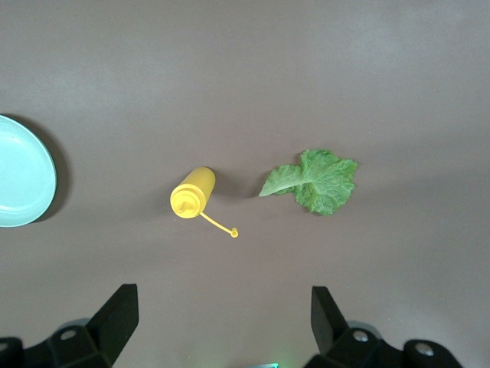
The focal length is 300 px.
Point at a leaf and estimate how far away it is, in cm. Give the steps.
Location: (318, 181)
Endpoints: (277, 168), (351, 192)
Size in pixels = √((351 − 277)² + (192 − 168)²) = 78 px
Actual size ≈ 14.0 cm
Depth = focal length × actual size ÷ size in pixels = 300 × 14.0 ÷ 78 = 53.8 cm
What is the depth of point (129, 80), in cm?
48.5
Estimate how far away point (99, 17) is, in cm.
46.1
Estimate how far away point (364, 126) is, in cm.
50.9
